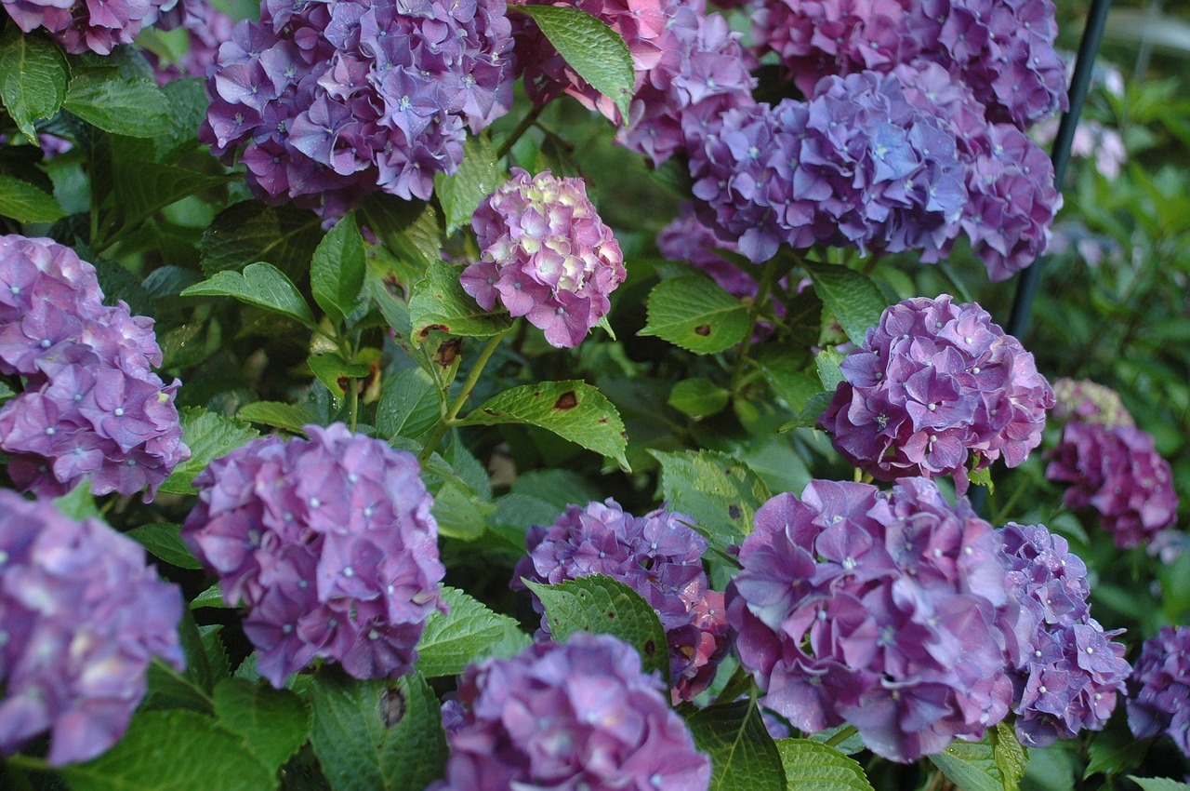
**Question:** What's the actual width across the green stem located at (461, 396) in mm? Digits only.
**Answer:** 6

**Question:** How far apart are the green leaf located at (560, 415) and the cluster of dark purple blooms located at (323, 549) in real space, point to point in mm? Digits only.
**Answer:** 275

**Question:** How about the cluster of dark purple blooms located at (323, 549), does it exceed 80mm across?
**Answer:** Yes.

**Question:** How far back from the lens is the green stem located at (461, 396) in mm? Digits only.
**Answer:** 1059

